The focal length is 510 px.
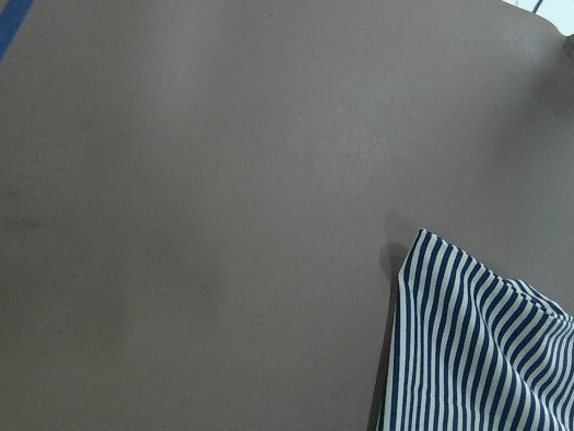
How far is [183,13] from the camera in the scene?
11.20 inches

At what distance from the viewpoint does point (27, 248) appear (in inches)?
8.75

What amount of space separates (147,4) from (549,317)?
11.38 inches

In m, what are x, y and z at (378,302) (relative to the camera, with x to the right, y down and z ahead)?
(0.051, 0.048, 0.280)

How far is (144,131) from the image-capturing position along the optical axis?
0.842 ft

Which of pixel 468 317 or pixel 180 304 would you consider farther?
pixel 468 317

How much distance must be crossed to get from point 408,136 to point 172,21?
158 millimetres

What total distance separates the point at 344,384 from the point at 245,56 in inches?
7.42

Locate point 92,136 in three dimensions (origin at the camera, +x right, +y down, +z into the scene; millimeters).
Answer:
(-94, -38, 246)

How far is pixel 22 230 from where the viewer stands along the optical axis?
22.4 centimetres

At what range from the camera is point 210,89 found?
10.93 inches

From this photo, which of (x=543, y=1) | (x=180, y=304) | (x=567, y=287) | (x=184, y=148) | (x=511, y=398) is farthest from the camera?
(x=543, y=1)

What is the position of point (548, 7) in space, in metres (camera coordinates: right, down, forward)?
(0.319, -0.255, 0.606)

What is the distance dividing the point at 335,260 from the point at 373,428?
87 millimetres

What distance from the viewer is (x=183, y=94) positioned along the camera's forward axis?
0.271 m

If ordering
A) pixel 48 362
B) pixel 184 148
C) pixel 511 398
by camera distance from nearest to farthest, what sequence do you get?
pixel 48 362 → pixel 184 148 → pixel 511 398

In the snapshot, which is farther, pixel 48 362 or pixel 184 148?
pixel 184 148

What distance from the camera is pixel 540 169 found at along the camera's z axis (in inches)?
14.16

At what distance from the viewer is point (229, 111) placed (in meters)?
0.278

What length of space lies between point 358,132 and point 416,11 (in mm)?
118

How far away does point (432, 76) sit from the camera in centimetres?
34.5

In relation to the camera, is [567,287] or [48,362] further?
[567,287]

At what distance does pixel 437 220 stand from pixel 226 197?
13.4 cm
